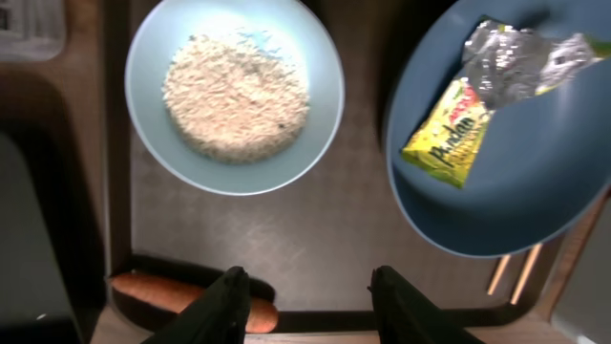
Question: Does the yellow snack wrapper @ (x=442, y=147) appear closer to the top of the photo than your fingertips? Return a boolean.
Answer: True

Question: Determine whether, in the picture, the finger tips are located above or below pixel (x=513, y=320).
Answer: Above

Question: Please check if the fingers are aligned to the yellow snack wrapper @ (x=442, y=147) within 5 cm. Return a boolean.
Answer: False

